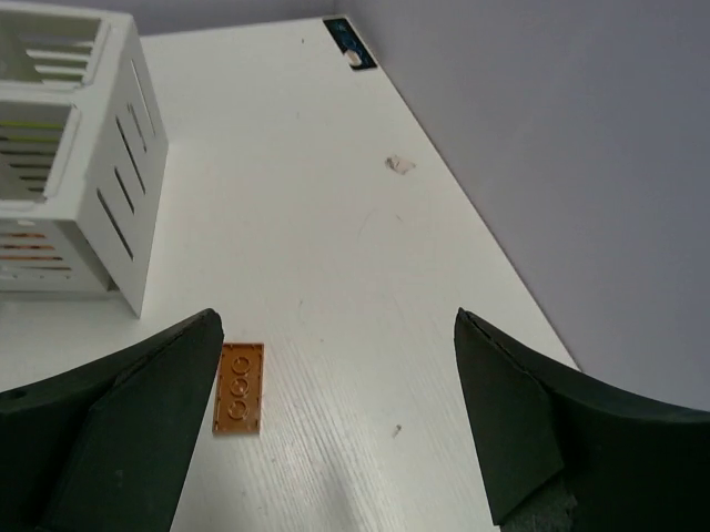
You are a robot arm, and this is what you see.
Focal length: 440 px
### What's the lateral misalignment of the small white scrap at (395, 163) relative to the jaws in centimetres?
right by 4.7

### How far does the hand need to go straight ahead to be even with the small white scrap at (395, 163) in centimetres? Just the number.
29.8

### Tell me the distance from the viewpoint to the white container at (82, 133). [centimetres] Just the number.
25.5

